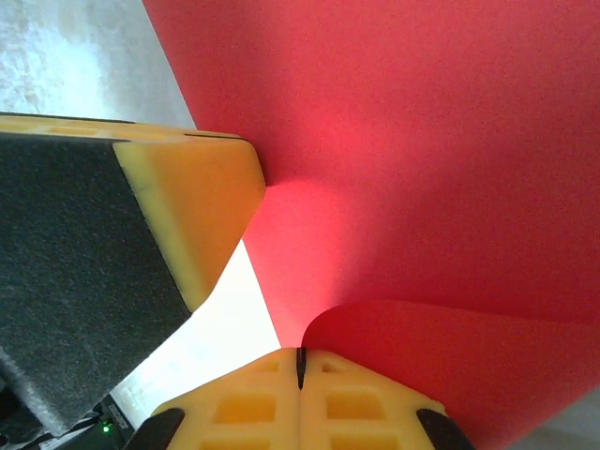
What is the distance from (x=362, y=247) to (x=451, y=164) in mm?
28

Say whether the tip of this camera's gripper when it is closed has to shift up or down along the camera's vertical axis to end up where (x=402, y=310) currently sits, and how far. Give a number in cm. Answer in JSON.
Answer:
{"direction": "up", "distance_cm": 1.8}

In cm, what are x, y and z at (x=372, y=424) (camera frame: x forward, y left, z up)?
(5.9, -1.2, -3.2)

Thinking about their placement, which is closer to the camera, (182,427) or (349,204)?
(182,427)

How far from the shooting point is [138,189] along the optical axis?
6.3cm

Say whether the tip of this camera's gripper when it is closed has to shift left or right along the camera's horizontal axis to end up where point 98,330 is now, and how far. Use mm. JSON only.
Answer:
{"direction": "left", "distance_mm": 38}

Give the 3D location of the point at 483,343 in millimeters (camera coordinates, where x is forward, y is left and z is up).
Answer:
(68, -34, -21)

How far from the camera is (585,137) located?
49mm

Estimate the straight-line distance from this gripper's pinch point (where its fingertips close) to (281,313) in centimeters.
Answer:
2.4

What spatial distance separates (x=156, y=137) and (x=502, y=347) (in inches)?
3.02

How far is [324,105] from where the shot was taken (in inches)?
3.08

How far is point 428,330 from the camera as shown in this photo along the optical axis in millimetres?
75

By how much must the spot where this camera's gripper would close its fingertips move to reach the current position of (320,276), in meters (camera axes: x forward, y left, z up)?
(0.003, -0.005, 0.023)

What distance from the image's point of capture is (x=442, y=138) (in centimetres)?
6.3

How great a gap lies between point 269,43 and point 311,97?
0.017 meters

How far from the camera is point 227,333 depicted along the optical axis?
0.148m

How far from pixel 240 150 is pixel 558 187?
63 millimetres

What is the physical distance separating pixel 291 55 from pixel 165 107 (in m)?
0.064

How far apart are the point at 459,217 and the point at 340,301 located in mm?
40

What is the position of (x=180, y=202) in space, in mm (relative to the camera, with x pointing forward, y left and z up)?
(68, 22, 5)

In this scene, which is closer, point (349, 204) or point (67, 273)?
point (67, 273)

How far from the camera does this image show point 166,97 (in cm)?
12.5

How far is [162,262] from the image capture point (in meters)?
0.070

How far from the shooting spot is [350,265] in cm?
8.7

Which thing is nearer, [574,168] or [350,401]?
[574,168]
